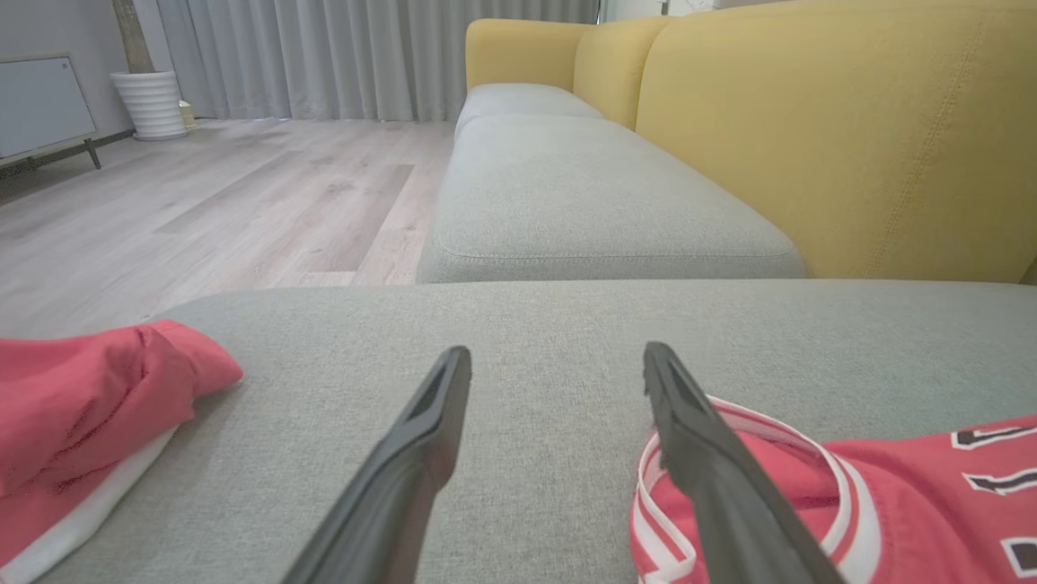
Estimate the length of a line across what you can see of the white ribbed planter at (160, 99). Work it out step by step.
Real size ~ 30.7 cm
Opposite edges: (128, 112), (180, 92)
Size in the image = sqrt((180 - 128)**2 + (112 - 92)**2) = 56 px
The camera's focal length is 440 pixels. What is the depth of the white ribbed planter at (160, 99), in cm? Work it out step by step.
Depth = focal length * real size / size in the image = 440 * 30.7 / 56 = 241.2 cm
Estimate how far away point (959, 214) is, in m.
0.552
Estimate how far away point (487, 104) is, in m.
1.718
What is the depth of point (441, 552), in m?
0.190
